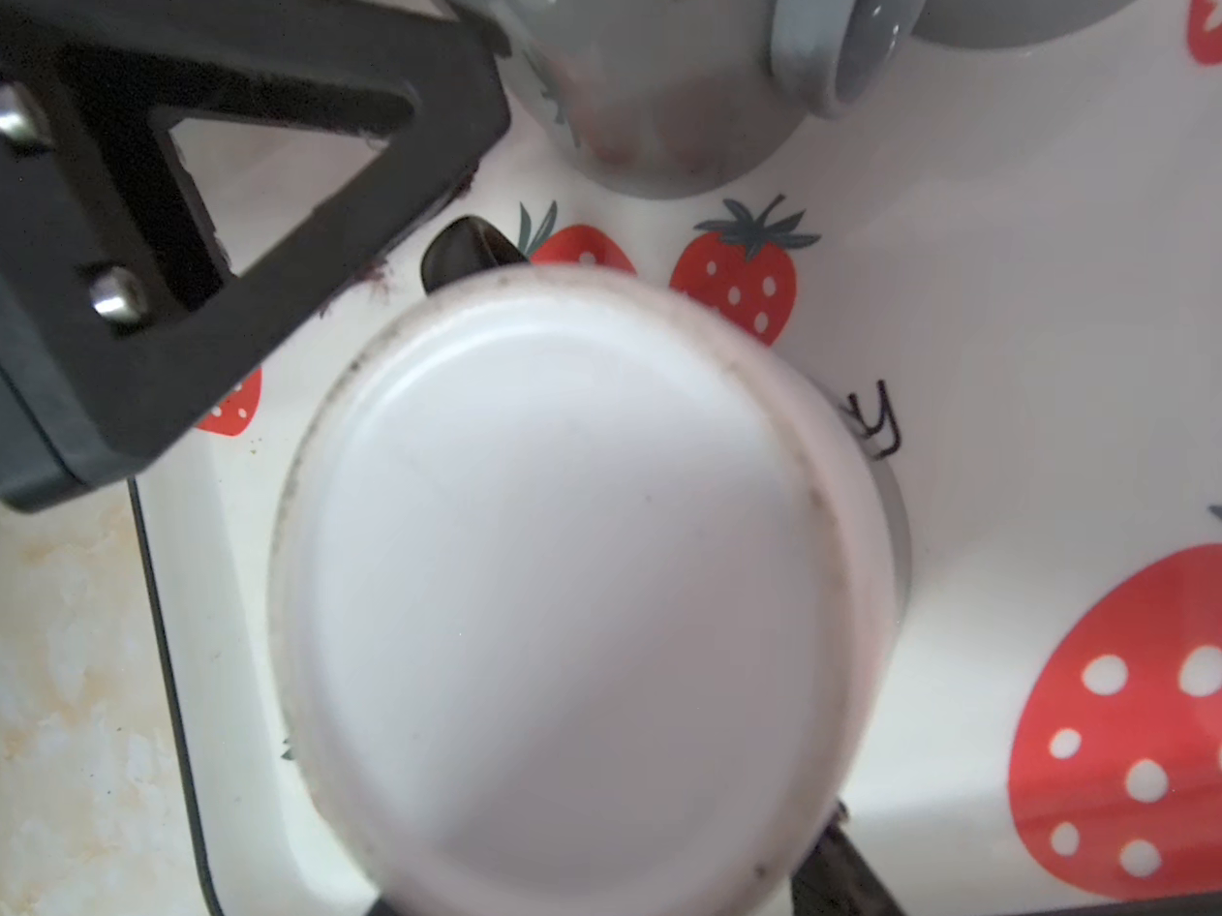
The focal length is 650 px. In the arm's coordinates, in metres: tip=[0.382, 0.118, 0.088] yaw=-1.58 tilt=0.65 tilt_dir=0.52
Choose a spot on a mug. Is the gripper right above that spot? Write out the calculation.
Mug: pixel (494, 512)
Going straight down, the gripper lands at: (618, 845)
Offset right in the image ≈ -0.002 m
Offset up in the image ≈ 0.044 m
Image right, in the arm's axes = (cos(yaw), sin(yaw)) = (cos(-1.58), sin(-1.58)) = (-0.009, -1.000)
Image up, in the arm's axes = (-sin(yaw), cos(yaw)) = (1.000, -0.009)
Move = offset right × image right + offset up × image up = -0.002 × (-0.009, -1.000) + 0.044 × (1.000, -0.009) = (0.044, 0.002) m
Target = tip + move = (0.382, 0.118) + (0.044, 0.002) = (0.426, 0.120) m
Distance to move = √(0.044² + 0.002²) = 0.044 m
Lined up (within 0.02 m)? 0.044 ≥ 0.02, so no
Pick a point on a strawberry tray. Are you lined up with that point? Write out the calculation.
Strawberry tray: pixel (1172, 270)
Going straight down, the gripper lands at: (618, 845)
Offset right in the image ≈ 0.094 m
Offset up in the image ≈ 0.091 m
Image right, in the arm's axes = (cos(yaw), sin(yaw)) = (cos(-1.58), sin(-1.58)) = (-0.009, -1.000)
Image up, in the arm's axes = (-sin(yaw), cos(yaw)) = (1.000, -0.009)
Move = offset right × image right + offset up × image up = 0.094 × (-0.009, -1.000) + 0.091 × (1.000, -0.009) = (0.090, -0.095) m
Target = tip + move = (0.382, 0.118) + (0.090, -0.095) = (0.472, 0.023) m
Distance to move = √(0.090² + (-0.095)²) = 0.131 m
Lined up (within 0.02 m)? 0.131 ≥ 0.02, so no
